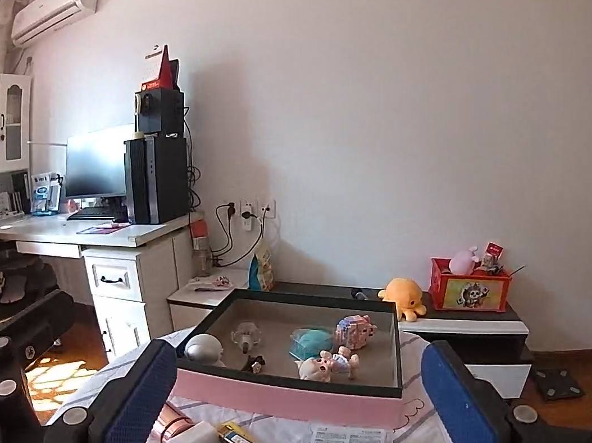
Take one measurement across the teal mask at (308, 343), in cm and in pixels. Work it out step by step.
Real size ≈ 6.3 cm
Edge pixels: (289, 346), (332, 340)
Apparent size = √((332 - 289)² + (346 - 340)²) = 43 px
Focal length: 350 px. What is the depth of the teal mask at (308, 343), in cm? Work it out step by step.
Depth = focal length · real size / apparent size = 350 · 6.3 / 43 = 51.3 cm
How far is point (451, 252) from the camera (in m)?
1.476
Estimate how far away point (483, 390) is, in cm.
8.2
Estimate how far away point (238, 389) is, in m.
0.375
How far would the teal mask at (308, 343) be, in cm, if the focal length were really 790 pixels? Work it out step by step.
Depth = focal length · real size / apparent size = 790 · 6.3 / 43 = 115.7 cm
